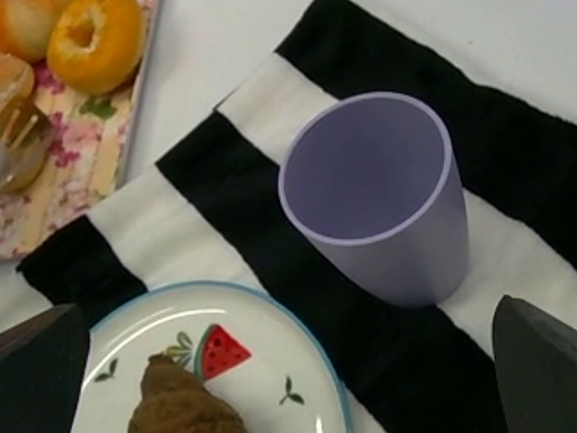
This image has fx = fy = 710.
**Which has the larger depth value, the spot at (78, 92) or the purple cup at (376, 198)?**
the spot at (78, 92)

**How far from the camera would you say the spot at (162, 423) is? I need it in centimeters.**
35.1 cm

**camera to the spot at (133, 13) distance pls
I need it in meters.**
0.533 m

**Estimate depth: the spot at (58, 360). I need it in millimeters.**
135 mm

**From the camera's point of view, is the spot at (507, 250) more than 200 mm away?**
yes

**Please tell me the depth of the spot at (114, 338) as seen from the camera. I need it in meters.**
0.435 m

